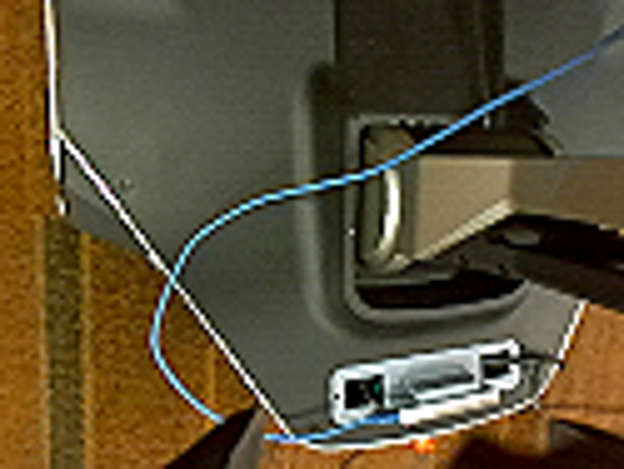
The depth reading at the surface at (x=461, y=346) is 46.8 centimetres.
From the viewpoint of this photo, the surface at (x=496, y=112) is 46.7 centimetres away.
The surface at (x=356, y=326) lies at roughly 41.9 centimetres from the camera.
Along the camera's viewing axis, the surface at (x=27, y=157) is 61.0 centimetres out.
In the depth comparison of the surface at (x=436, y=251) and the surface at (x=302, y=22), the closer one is the surface at (x=436, y=251).
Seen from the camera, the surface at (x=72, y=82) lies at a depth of 35.2 centimetres.
